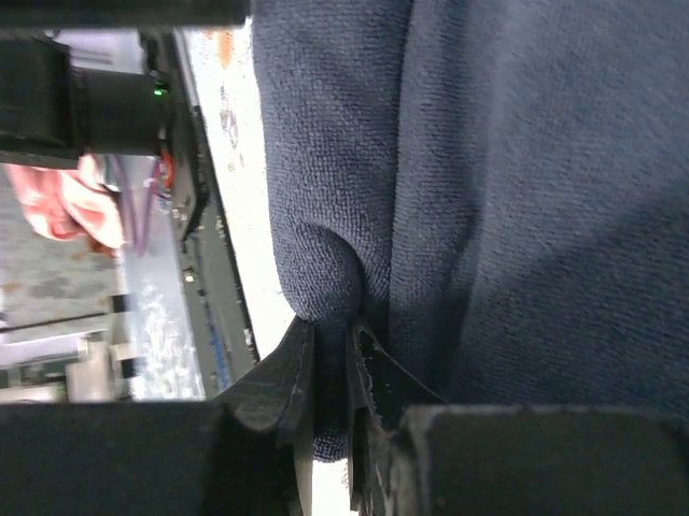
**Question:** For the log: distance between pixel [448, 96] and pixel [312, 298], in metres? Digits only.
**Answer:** 0.063

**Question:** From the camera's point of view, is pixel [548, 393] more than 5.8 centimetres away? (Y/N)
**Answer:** Y

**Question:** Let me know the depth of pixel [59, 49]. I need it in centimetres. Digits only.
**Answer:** 30.8

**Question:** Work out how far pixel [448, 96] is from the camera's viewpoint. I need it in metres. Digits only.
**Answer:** 0.115

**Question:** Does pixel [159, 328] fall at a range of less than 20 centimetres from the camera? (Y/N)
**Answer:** N

